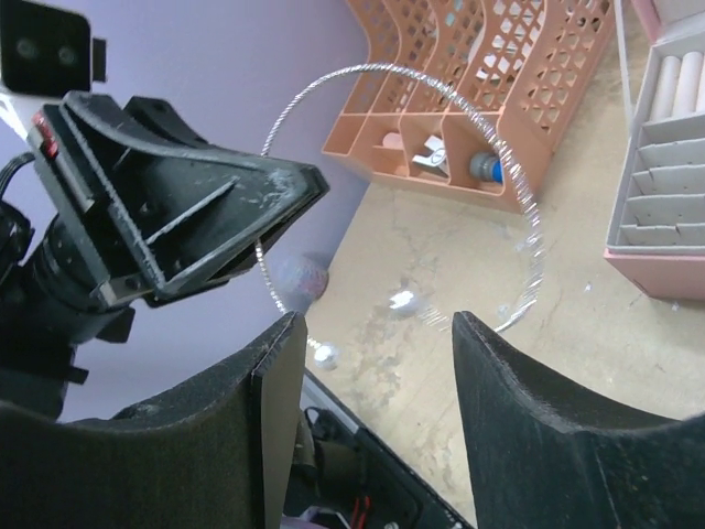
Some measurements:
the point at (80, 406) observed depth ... 64.4 centimetres.
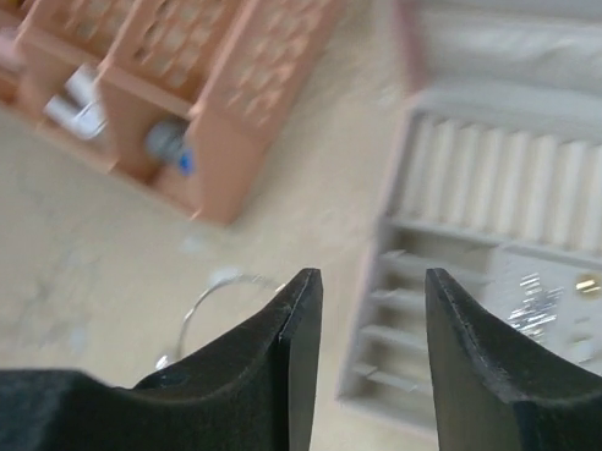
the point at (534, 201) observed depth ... 26.3 centimetres.
